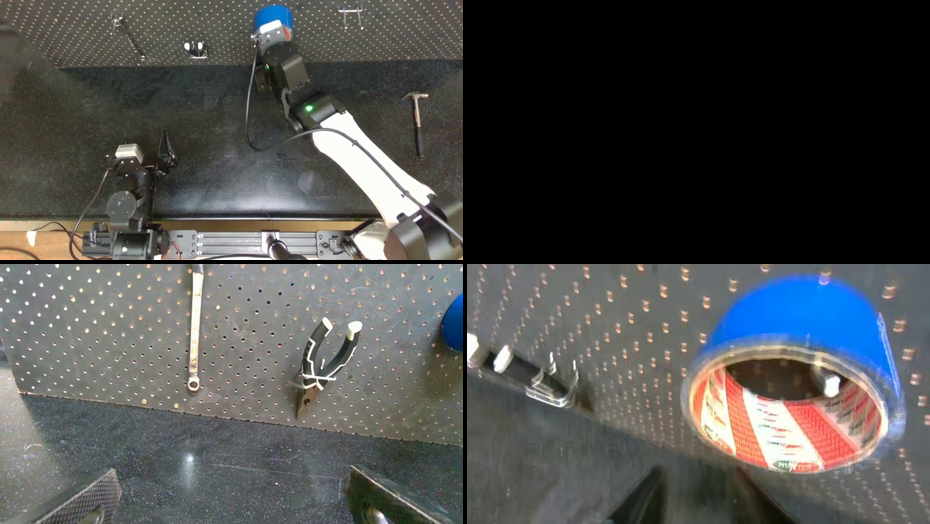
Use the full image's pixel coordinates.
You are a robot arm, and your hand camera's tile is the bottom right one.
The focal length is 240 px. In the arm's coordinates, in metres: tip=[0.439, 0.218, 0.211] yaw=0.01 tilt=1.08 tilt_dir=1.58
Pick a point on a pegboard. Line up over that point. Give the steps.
Pegboard: at (597, 329)
Going straight down, the gripper lands at: (694, 520)
Error right in the image ≈ -0.081 m
Error up in the image ≈ 0.113 m
Image right, in the arm's axes = (cos(yaw), sin(yaw)) = (cos(0.01), sin(0.01)) = (1.000, 0.010)
Image up, in the arm's axes = (-sin(yaw), cos(yaw)) = (-0.010, 1.000)
Move = error right · image right + error up · image up = -0.081 · (1.000, 0.010) + 0.113 · (-0.010, 1.000) = (-0.082, 0.112) m
Target = tip + move = (0.439, 0.218) + (-0.082, 0.112) = (0.357, 0.330) m
Length of the move = √((-0.082)² + 0.112²) = 0.139 m
Lined up already (within 0.02 m)? 0.139 ≥ 0.02, so no
